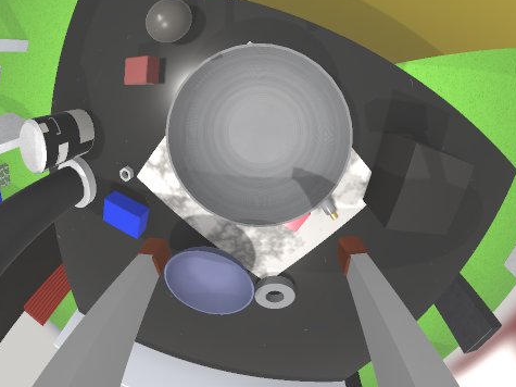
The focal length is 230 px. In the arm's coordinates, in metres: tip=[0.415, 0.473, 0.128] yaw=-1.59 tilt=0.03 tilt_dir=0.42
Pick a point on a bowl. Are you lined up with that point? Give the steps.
Bowl: pixel (259, 135)
Going straight down, the gripper lands at: (264, 149)
Offset right in the picture ≈ -0.006 m
Offset up in the picture ≈ 0.018 m
Picture right, in the arm's axes = (cos(yaw), sin(yaw)) = (cos(-1.59), sin(-1.59)) = (-0.019, -1.000)
Picture up, in the arm's axes = (-sin(yaw), cos(yaw)) = (1.000, -0.019)
Move = offset right · picture right + offset up · picture up = -0.006 · (-0.019, -1.000) + 0.018 · (1.000, -0.019) = (0.018, 0.006) m
Goal = tip + move = (0.415, 0.473) + (0.018, 0.006) = (0.433, 0.479) m
Length of the move = √(0.018² + 0.006²) = 0.019 m
Lined up (within 0.02 m)? 0.019 < 0.02, so yes
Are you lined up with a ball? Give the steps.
Ball: pixel (168, 20)
Going straight down, the gripper lands at: (264, 149)
Offset right in the picture ≈ -0.099 m
Offset up in the picture ≈ 0.161 m
Picture right, in the arm's axes = (cos(yaw), sin(yaw)) = (cos(-1.59), sin(-1.59)) = (-0.019, -1.000)
Picture up, in the arm's axes = (-sin(yaw), cos(yaw)) = (1.000, -0.019)
Move = offset right · picture right + offset up · picture up = -0.099 · (-0.019, -1.000) + 0.161 · (1.000, -0.019) = (0.163, 0.096) m
Goal = tip + move = (0.415, 0.473) + (0.163, 0.096) = (0.578, 0.569) m
Length of the move = √(0.163² + 0.096²) = 0.189 m
Lined up (within 0.02 m)? 0.189 ≥ 0.02, so no
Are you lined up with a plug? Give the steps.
Plug: pixel (329, 209)
Going straight down, the gripper lands at: (264, 149)
Offset right in the picture ≈ 0.087 m
Offset up in the picture ≈ -0.079 m
Picture right, in the arm's axes = (cos(yaw), sin(yaw)) = (cos(-1.59), sin(-1.59)) = (-0.019, -1.000)
Picture up, in the arm's axes = (-sin(yaw), cos(yaw)) = (1.000, -0.019)
Move = offset right · picture right + offset up · picture up = 0.087 · (-0.019, -1.000) + (-0.079) · (1.000, -0.019) = (-0.081, -0.085) m
Goal = tip + move = (0.415, 0.473) + (-0.081, -0.085) = (0.334, 0.388) m
Length of the move = √((-0.081)² + (-0.085)²) = 0.117 m
Lined up (within 0.02 m)? 0.117 ≥ 0.02, so no
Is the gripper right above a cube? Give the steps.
Cube: pixel (141, 70)
Going straight down, the gripper lands at: (264, 149)
Offset right in the picture ≈ -0.145 m
Offset up in the picture ≈ 0.111 m
Picture right, in the arm's axes = (cos(yaw), sin(yaw)) = (cos(-1.59), sin(-1.59)) = (-0.019, -1.000)
Picture up, in the arm's axes = (-sin(yaw), cos(yaw)) = (1.000, -0.019)
Move = offset right · picture right + offset up · picture up = -0.145 · (-0.019, -1.000) + 0.111 · (1.000, -0.019) = (0.114, 0.143) m
Goal = tip + move = (0.415, 0.473) + (0.114, 0.143) = (0.529, 0.616) m
Length of the move = √(0.114² + 0.143²) = 0.183 m
Lined up (within 0.02 m)? 0.183 ≥ 0.02, so no
